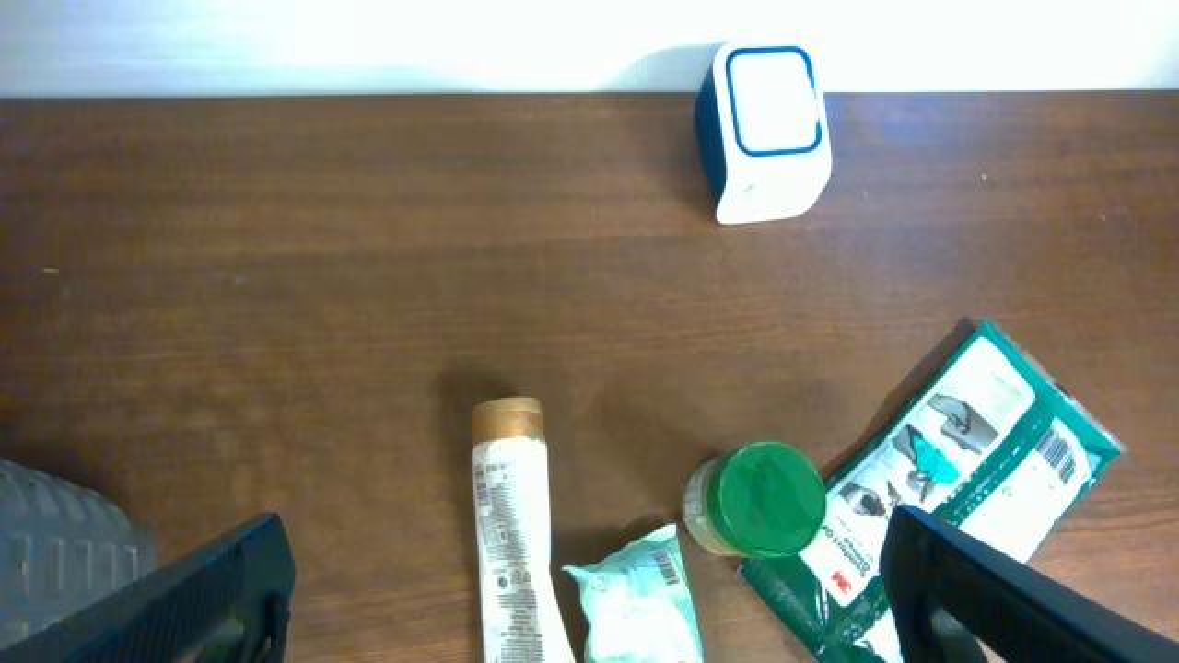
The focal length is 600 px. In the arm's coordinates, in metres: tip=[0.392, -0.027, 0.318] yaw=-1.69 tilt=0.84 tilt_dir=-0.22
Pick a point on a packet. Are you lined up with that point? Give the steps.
Packet: at (636, 597)
Where the gripper would land if it went straight down: (534, 565)
Gap right in the picture ≈ 0.064 m
Gap up in the picture ≈ -0.018 m
Picture right, in the arm's axes = (cos(yaw), sin(yaw)) = (cos(-1.69), sin(-1.69)) = (-0.119, -0.993)
Picture up, in the arm's axes = (-sin(yaw), cos(yaw)) = (0.993, -0.119)
Move = gap right · picture right + gap up · picture up = 0.064 · (-0.119, -0.993) + (-0.018) · (0.993, -0.119) = (-0.025, -0.061) m
New position = tip + move = (0.392, -0.027) + (-0.025, -0.061) = (0.367, -0.088) m
Distance to move = √((-0.025)² + (-0.061)²) = 0.066 m
Lined up (within 0.02 m)? 0.066 ≥ 0.02, so no
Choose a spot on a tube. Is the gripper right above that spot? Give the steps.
Tube: at (498, 470)
Where the gripper would land if it went straight down: (534, 565)
Gap right in the picture ≈ -0.025 m
Gap up in the picture ≈ 0.055 m
Picture right, in the arm's axes = (cos(yaw), sin(yaw)) = (cos(-1.69), sin(-1.69)) = (-0.119, -0.993)
Picture up, in the arm's axes = (-sin(yaw), cos(yaw)) = (0.993, -0.119)
Move = gap right · picture right + gap up · picture up = -0.025 · (-0.119, -0.993) + 0.055 · (0.993, -0.119) = (0.058, 0.018) m
New position = tip + move = (0.392, -0.027) + (0.058, 0.018) = (0.450, -0.009) m
Distance to move = √(0.058² + 0.018²) = 0.061 m
Lined up (within 0.02 m)? 0.061 ≥ 0.02, so no
